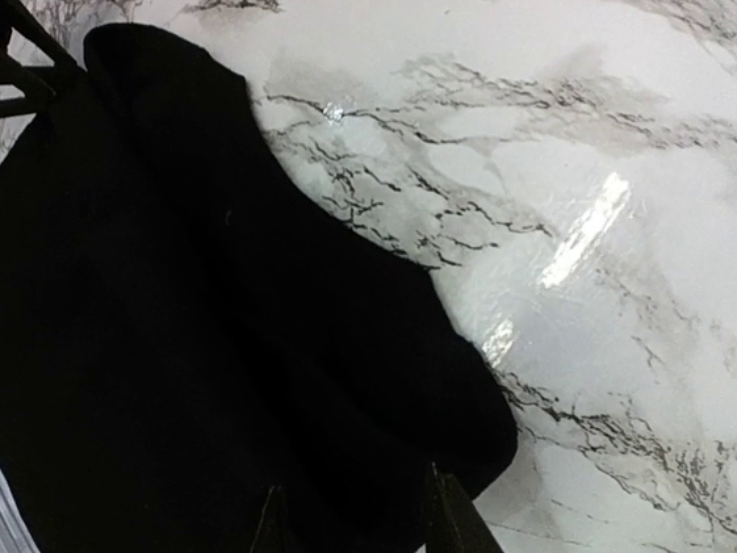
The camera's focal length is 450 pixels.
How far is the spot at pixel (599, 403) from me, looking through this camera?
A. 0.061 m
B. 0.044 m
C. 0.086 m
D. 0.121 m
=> D
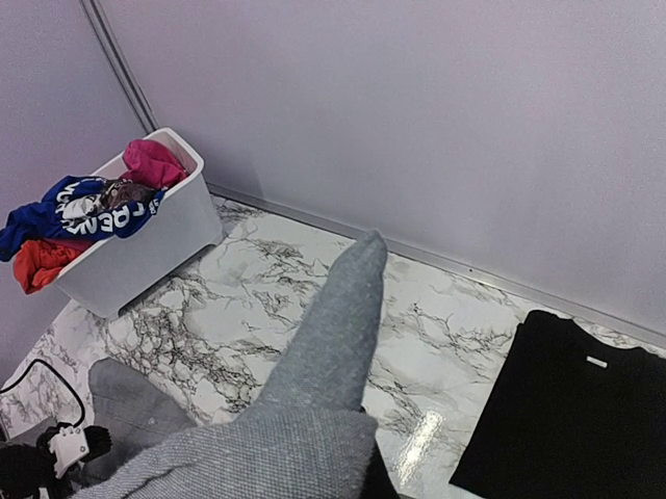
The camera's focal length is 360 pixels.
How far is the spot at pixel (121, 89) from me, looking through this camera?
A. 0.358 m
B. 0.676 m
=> B
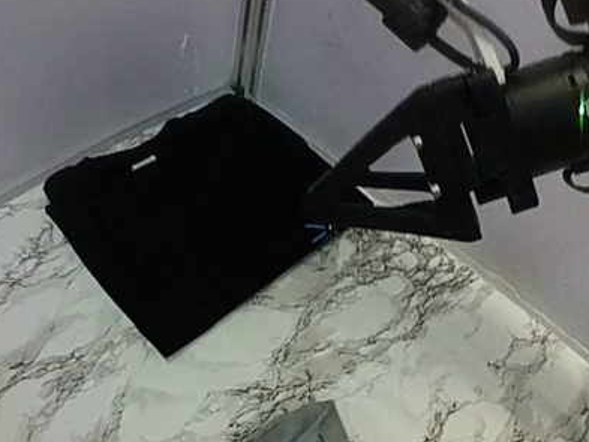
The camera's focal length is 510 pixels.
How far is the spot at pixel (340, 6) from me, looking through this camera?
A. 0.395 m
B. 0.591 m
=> B
